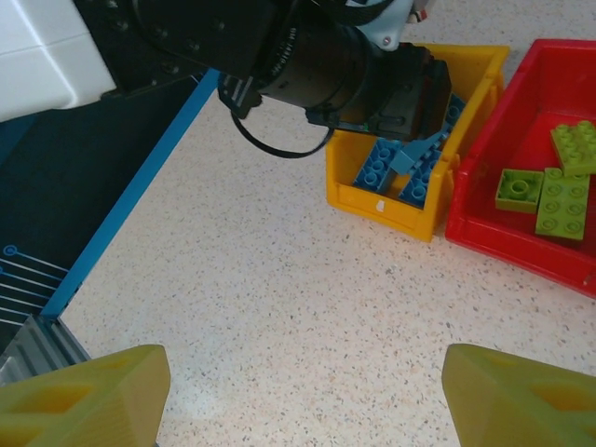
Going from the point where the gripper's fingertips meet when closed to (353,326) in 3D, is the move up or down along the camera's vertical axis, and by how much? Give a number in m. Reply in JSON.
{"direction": "down", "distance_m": 0.061}

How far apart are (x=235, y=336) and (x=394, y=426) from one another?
0.192m

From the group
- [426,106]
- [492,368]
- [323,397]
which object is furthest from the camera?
[323,397]

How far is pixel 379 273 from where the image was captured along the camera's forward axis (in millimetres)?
364

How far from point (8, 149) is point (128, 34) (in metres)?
0.538

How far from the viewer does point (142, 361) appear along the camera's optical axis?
0.260ft

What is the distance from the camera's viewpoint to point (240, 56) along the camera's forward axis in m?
0.162

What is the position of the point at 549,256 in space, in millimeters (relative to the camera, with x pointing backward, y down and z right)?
(-265, 21, 184)

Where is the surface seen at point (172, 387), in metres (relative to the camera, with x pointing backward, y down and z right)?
(-0.419, 0.186, -0.146)

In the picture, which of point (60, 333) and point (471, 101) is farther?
point (60, 333)

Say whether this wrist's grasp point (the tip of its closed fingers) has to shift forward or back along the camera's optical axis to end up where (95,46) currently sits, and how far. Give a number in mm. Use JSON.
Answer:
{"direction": "forward", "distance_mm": 45}

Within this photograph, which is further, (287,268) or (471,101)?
(287,268)

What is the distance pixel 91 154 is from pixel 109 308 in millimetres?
271

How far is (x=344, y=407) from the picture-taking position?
1.063ft

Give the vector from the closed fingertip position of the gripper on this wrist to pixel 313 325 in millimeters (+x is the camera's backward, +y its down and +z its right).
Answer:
(-280, 66, 13)

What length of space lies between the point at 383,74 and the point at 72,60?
0.183 metres

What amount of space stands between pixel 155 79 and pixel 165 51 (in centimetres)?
1.3

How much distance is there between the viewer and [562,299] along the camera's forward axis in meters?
0.284

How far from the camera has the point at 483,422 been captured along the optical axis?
7.5cm

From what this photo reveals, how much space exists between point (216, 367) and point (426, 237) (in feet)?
0.868

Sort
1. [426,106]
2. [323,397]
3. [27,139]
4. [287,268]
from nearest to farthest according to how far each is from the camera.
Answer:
[426,106] < [323,397] < [287,268] < [27,139]

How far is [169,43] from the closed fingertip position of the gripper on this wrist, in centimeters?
13.2

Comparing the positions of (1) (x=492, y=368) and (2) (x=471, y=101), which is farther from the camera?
(2) (x=471, y=101)

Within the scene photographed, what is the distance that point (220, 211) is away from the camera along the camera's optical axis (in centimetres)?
51.3

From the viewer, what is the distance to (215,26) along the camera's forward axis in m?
0.149

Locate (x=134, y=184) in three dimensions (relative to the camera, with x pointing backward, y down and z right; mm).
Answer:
(-656, -77, -298)

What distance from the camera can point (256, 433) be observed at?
349mm
